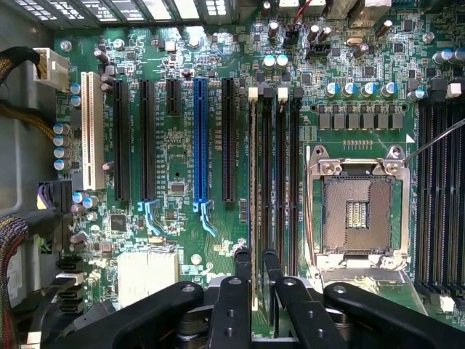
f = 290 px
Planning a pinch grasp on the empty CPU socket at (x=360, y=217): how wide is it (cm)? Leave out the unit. 4.8
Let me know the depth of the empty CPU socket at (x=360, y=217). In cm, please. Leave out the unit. 21.1
